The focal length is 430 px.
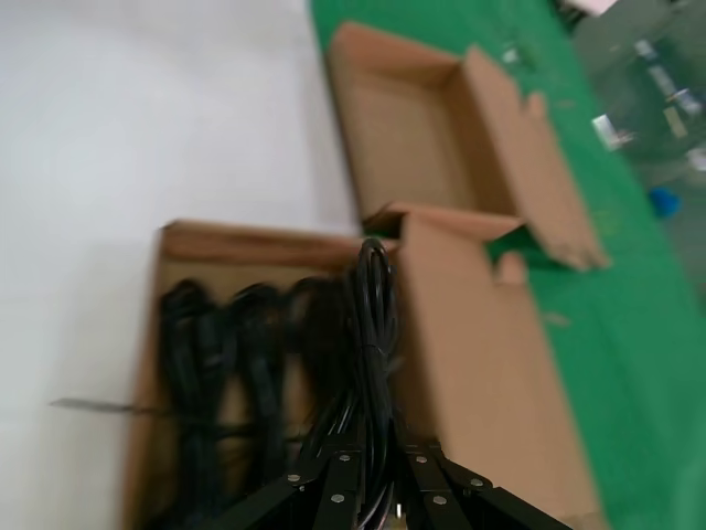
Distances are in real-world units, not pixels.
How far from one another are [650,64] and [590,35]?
723mm

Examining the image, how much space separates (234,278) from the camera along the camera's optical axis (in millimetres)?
335

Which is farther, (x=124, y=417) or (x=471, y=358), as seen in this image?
(x=471, y=358)

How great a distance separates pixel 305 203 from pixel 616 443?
1.367 feet

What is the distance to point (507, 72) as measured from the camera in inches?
27.72

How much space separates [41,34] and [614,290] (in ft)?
2.257

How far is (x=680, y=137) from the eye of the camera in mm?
3026

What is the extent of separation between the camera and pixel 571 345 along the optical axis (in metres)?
0.499

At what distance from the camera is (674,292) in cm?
65.2

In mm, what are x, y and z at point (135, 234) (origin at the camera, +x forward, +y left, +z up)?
(316, 162, 24)

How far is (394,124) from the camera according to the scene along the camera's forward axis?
0.523 metres

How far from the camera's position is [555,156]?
2.161 feet

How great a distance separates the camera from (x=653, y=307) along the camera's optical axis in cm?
60.9

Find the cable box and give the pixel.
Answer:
[255,234]

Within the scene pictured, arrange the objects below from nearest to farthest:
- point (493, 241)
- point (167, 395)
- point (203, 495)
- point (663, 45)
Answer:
1. point (203, 495)
2. point (167, 395)
3. point (493, 241)
4. point (663, 45)

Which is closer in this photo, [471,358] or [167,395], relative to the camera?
[167,395]

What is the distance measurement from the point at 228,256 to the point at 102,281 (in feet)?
0.283

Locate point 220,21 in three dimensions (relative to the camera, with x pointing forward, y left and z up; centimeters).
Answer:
(45.1, 14.2, 25.9)
